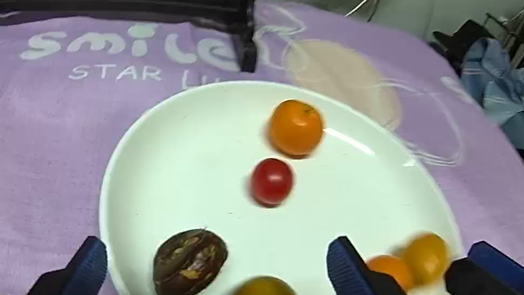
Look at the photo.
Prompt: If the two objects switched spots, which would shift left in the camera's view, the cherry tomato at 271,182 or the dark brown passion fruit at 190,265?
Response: the cherry tomato

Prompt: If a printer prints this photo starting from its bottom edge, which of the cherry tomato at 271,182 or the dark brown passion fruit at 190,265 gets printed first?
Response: the dark brown passion fruit

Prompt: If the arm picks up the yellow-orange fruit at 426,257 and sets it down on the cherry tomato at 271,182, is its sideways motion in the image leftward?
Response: yes

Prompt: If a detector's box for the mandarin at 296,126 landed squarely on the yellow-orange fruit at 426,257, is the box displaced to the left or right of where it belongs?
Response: right

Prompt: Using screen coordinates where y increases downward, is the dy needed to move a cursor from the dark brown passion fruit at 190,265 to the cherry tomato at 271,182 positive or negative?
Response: negative

